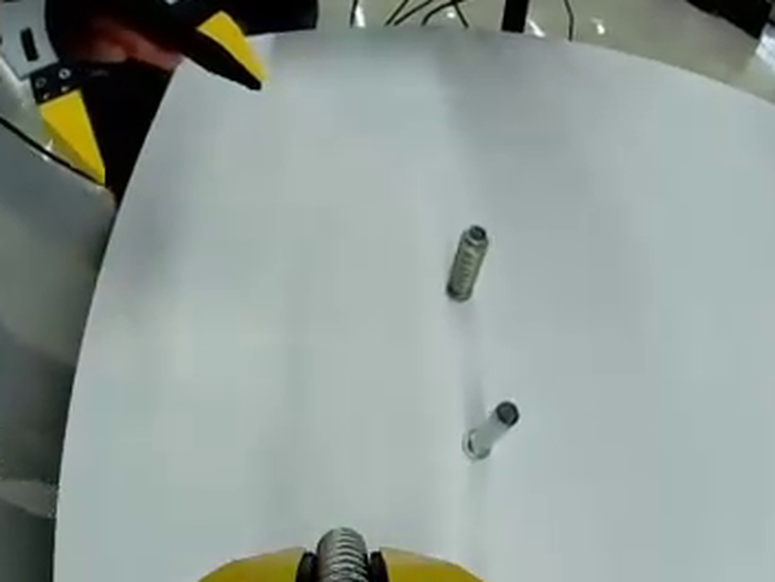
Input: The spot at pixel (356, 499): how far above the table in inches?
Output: 0.0 in
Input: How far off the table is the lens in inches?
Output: 9.7 in
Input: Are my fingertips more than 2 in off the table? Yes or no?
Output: Yes
